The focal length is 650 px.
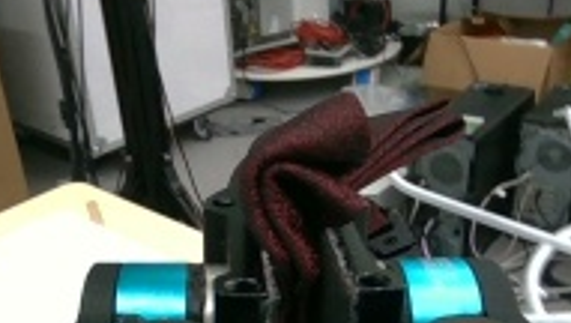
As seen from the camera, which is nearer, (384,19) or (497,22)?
(497,22)

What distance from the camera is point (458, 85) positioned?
8.765 ft

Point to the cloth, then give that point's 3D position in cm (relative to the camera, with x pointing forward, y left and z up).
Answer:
(297, 306), at (9.5, -0.2, -2.1)

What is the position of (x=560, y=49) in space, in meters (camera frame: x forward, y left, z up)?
(2.350, -0.919, 0.373)

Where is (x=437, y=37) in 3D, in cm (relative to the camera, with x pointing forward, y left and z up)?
(269.9, -59.0, 48.4)

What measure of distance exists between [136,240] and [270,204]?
568 mm

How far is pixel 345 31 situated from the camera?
10.418ft

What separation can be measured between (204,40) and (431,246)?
1.316 m

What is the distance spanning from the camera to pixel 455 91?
8.838 feet

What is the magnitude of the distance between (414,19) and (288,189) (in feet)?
11.498

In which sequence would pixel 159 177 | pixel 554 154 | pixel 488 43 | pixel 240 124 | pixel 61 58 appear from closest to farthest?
pixel 61 58 < pixel 159 177 < pixel 554 154 < pixel 488 43 < pixel 240 124

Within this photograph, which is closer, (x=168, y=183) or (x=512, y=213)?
(x=168, y=183)

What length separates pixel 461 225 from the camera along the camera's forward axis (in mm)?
1648

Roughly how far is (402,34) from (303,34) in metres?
0.572

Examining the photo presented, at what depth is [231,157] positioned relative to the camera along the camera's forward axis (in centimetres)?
242.4

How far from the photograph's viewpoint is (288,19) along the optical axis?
125.20 inches

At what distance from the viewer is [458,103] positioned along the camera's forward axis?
1752mm

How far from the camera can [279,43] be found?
3.063m
